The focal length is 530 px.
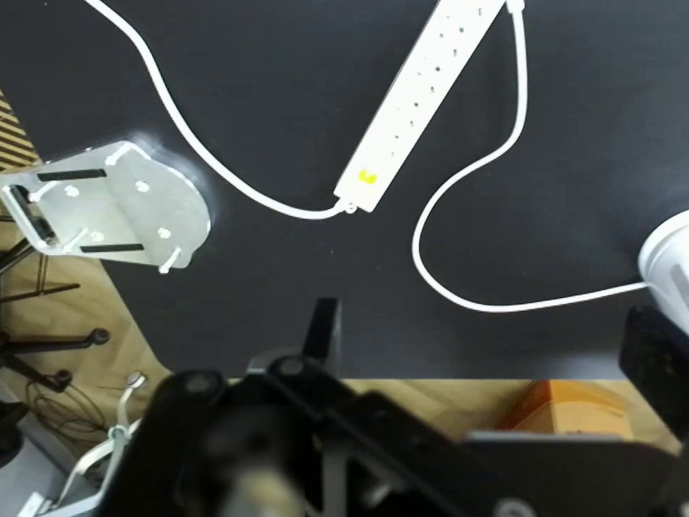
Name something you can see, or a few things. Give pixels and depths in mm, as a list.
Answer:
- switch [368,175]: 584 mm

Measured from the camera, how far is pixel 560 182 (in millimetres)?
577

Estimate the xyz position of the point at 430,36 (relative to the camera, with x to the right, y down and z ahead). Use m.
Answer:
(0.083, -0.212, 0.499)

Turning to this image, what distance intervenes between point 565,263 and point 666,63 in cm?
25.4

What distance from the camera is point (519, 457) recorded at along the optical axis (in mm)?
90

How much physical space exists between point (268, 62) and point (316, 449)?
1.742 feet

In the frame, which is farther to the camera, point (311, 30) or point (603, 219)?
point (603, 219)

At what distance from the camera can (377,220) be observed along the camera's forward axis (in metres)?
0.662

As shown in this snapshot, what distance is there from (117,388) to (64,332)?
1.005 ft

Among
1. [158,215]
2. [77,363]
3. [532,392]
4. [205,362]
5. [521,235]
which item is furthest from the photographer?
[77,363]

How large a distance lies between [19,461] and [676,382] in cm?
233.0

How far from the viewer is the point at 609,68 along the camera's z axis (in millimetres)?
495

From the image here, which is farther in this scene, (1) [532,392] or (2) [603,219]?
(1) [532,392]

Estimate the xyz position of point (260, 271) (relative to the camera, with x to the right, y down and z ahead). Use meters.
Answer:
(-0.117, 0.018, 0.750)

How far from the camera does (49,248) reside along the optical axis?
0.768 meters

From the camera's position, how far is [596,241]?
0.614 metres

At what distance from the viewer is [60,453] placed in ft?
7.080

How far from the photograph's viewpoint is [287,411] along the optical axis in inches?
4.25
